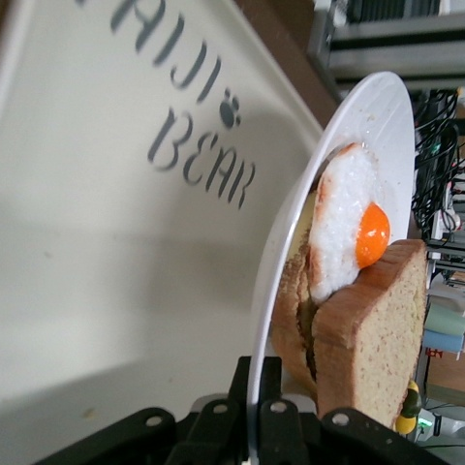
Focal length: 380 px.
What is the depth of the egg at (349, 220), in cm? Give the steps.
Real size ≈ 6.1 cm
Opposite edges: (348, 284), (352, 143)
Apparent size = sqrt((352 - 348)^2 + (284 - 143)^2) = 141 px
Depth = focal length * real size / apparent size = 380 * 6.1 / 141 = 16.4 cm
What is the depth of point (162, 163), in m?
0.163
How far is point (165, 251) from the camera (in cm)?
17.1
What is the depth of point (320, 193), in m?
0.143
